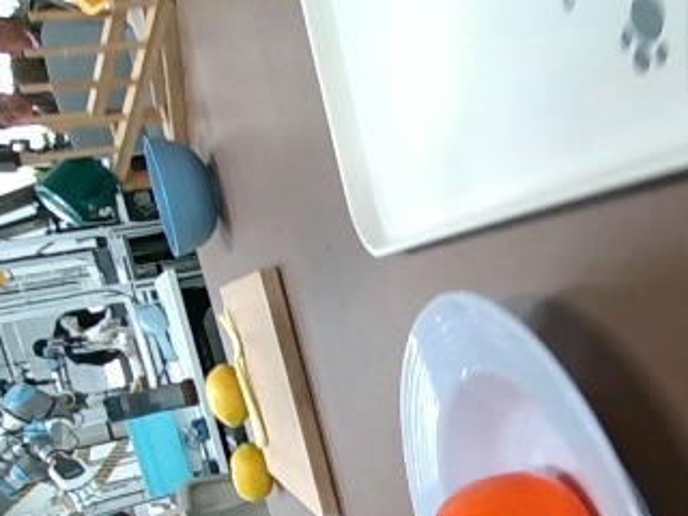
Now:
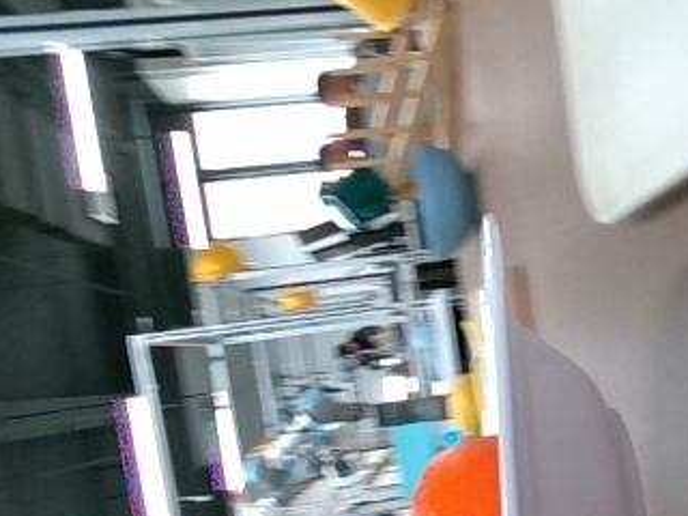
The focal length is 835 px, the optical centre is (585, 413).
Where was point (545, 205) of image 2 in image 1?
[303, 215]
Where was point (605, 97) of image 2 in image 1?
[365, 144]
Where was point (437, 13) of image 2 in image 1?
[151, 0]
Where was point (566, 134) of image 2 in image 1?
[323, 159]
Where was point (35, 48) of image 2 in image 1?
out of view
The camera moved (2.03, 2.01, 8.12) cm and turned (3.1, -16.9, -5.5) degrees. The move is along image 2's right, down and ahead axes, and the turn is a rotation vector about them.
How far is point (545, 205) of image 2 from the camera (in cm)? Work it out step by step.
Match in image 1: (303, 215)
Lens distortion: small
With the camera's turn undone = (303, 215) rotated by (-3.1, 16.9, 5.5) degrees = (577, 258)
Shift in y = 258 - 205 = 53 px
Pixels from centre = 258 - 413 = -155 px
Depth = (focal length × move down - pixels from centre × move ahead) / shift = (835 × 2.01 - (-155) × 8.12) / 53 = (1678.35 - (-1258.6)) / 53 = 2936.95 / 53 = 55.4 cm
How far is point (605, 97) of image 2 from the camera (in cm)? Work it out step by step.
Match in image 1: (365, 144)
Lens distortion: small
With the camera's turn undone = (365, 144) rotated by (-3.1, 16.9, 5.5) degrees = (641, 193)
Shift in y = 193 - 97 = 96 px
Pixels from centre = 193 - 413 = -220 px
Depth = (focal length × move down - pixels from centre × move ahead) / shift = (835 × 2.01 - (-220) × 8.12) / 96 = (1678.35 - (-1786.4)) / 96 = 3464.75 / 96 = 36.1 cm
